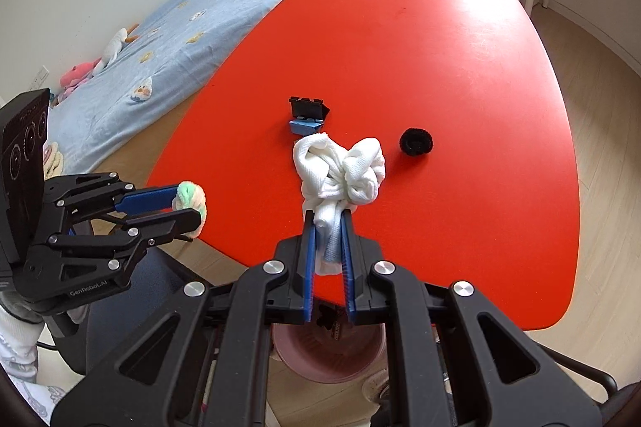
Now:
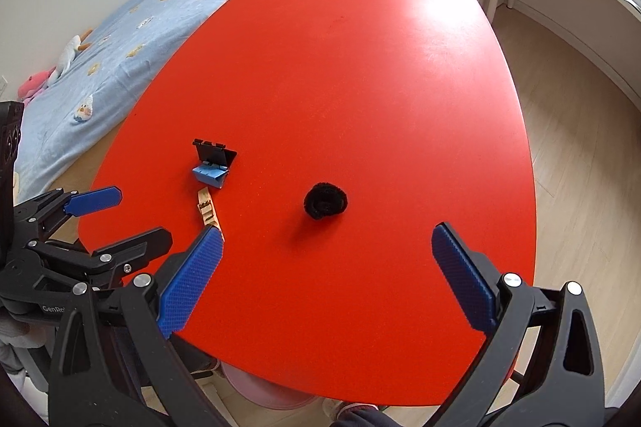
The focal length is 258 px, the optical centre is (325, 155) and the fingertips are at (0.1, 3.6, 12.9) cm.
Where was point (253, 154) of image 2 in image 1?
[342, 112]
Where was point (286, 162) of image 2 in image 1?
[375, 117]
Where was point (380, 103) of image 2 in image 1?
[447, 76]
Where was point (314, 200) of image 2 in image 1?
[408, 140]
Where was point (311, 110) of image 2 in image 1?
[390, 79]
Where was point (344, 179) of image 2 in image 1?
[426, 129]
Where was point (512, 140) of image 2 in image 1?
[556, 116]
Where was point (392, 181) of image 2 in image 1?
[465, 133]
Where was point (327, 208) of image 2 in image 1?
[419, 147]
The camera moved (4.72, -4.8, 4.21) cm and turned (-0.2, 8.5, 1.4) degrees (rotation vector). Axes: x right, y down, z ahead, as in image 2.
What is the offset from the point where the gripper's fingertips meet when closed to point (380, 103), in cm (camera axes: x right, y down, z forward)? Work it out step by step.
Same point in image 1: (447, 76)
Lens distortion: too large to triangulate
Depth by eye ≈ 25.1 cm
Right of the camera ≈ 5.5 cm
Down from the camera ≈ -5.2 cm
Offset = (right, down, depth) - fingertips = (5.5, -5.2, 25.1) - (0.1, 3.6, 12.9) = (5.4, -8.8, 12.2) cm
Between the fingers? no
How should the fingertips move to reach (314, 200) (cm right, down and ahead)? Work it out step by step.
Same point in image 1: (408, 140)
Lens distortion: small
With the camera's turn undone = (408, 140) rotated by (0.2, -8.5, -1.4) degrees = (367, 138)
Parallax in y = 138 - 200 = -62 px
Pixels from centre = 138 - 155 = -17 px
Depth = (focal length · move down - pixels from centre · move ahead) / parallax = (258 · (-4.8) - (-17) · 4.21) / (-62) = (-1238.4 - (-71.57)) / (-62) = -1166.83 / (-62) = 18.8 cm
Right of the camera = (x - centre x) · depth / focal length = (314 - 325) · 18.8 / 258 = -0.8 cm
Down from the camera = (y - centre y) · depth / focal length = (200 - 155) · 18.8 / 258 = 3.3 cm
Offset = (right, down, depth) - fingertips = (-0.8, 3.3, 18.8) - (0.1, 3.6, 12.9) = (-0.9, -0.3, 5.9) cm
Between the fingers? no
